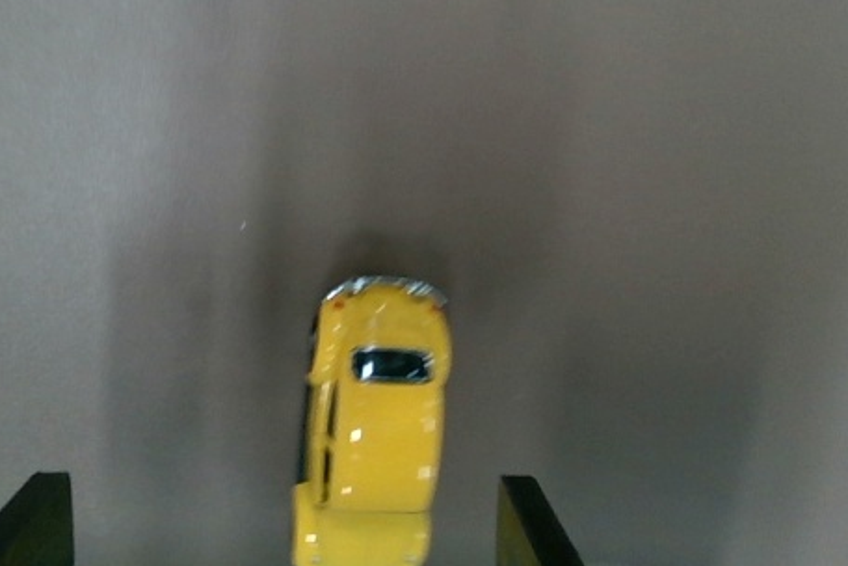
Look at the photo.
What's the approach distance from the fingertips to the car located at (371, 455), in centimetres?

5.2 centimetres.

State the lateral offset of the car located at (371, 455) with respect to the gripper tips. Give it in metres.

0.022 metres to the right.

